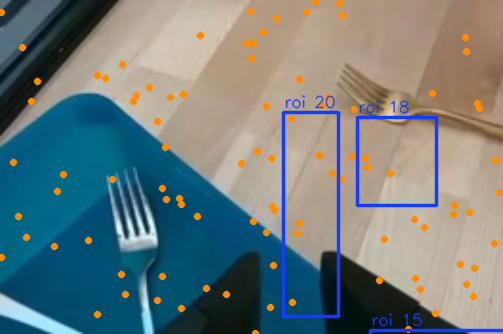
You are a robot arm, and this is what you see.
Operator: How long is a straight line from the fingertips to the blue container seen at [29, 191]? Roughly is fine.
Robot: 16cm
